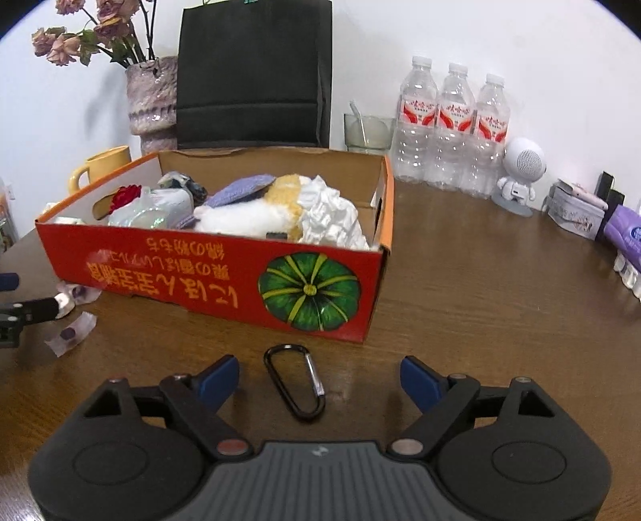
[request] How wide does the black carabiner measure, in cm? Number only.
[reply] 2.6
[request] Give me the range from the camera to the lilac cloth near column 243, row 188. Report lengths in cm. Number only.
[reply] 24.4
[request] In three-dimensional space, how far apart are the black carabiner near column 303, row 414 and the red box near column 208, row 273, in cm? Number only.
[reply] 10.3
